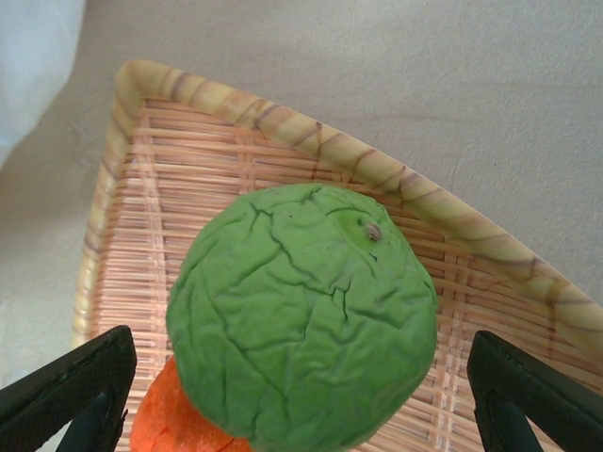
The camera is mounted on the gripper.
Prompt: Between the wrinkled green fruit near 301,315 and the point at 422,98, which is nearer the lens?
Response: the wrinkled green fruit near 301,315

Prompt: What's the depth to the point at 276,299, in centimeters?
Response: approximately 7.4 centimeters

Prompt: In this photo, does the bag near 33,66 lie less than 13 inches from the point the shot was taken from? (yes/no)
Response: yes

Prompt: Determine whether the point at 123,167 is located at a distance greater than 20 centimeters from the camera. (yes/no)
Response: no

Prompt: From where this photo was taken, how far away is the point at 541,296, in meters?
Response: approximately 0.095 meters

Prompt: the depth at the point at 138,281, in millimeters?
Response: approximately 153 millimeters

